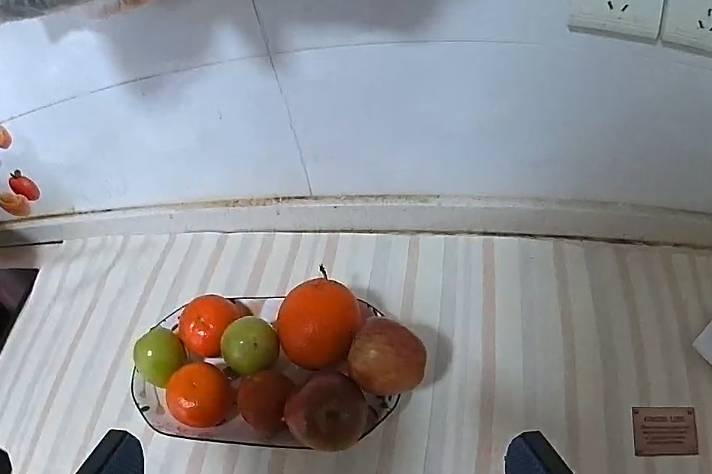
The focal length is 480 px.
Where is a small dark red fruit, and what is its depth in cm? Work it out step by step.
Position in the image: (262, 400)
Edges: (255, 431), (272, 371)
Size in pixels = sqrt((272 - 255)**2 + (431 - 371)**2) = 62 px
Actual size ~ 5.4 cm
Distance from the camera = focal length * actual size / size in pixels = 480 * 5.4 / 62 = 41.8 cm
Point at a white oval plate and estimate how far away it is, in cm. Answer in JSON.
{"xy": [148, 405], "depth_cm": 45.2}
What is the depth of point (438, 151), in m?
0.456
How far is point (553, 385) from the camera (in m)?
0.404
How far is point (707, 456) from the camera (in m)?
0.321
